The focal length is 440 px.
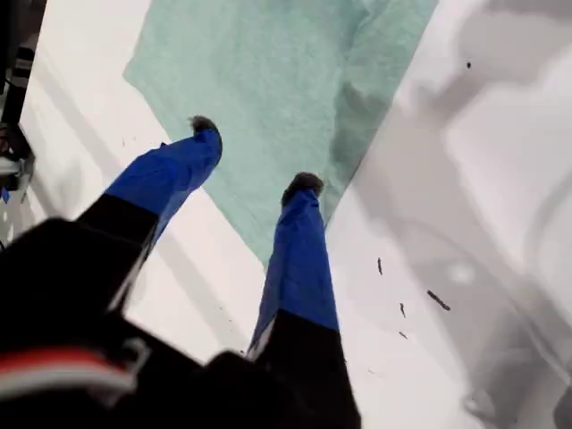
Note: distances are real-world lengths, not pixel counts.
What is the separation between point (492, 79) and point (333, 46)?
10.3 centimetres

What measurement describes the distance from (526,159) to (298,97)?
0.508 feet

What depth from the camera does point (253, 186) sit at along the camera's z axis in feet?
1.206

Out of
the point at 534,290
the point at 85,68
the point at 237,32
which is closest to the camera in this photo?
the point at 534,290

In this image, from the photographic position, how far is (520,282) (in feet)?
0.831

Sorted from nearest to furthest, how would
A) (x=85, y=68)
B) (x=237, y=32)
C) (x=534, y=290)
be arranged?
(x=534, y=290), (x=237, y=32), (x=85, y=68)

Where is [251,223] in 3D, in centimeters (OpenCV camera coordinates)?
(-2.7, 0.8, 37.6)

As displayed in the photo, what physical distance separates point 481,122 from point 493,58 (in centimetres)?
3.5

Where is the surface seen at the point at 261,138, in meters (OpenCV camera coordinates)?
(-0.017, -0.061, 0.352)

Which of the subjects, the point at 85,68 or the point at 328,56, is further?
the point at 85,68

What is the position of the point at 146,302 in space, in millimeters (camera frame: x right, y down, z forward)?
(-150, 96, 483)

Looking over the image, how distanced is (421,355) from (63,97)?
0.484 meters

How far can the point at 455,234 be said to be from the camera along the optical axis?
27.0 cm

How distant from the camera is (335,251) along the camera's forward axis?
323 millimetres

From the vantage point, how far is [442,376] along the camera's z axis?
28.8 cm

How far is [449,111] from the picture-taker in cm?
26.1

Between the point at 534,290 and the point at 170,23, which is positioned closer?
the point at 534,290

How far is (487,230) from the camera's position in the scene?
0.259 m

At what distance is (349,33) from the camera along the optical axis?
0.285m

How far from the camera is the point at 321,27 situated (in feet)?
0.975

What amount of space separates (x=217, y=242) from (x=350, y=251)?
0.469ft

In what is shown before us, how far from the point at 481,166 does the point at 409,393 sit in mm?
161
